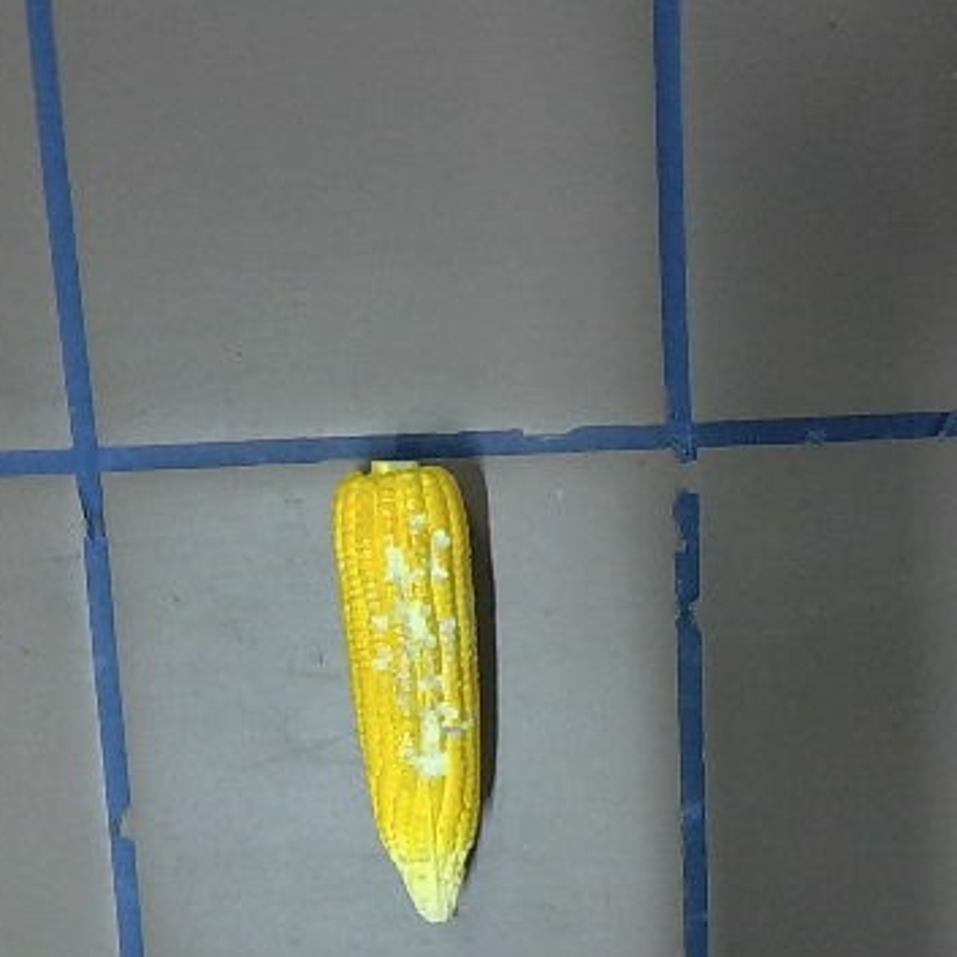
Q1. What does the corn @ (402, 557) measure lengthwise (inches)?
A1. approx. 7.1 inches

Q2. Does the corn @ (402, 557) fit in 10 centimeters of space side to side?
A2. yes

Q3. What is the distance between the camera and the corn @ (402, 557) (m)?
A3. approx. 0.456 meters

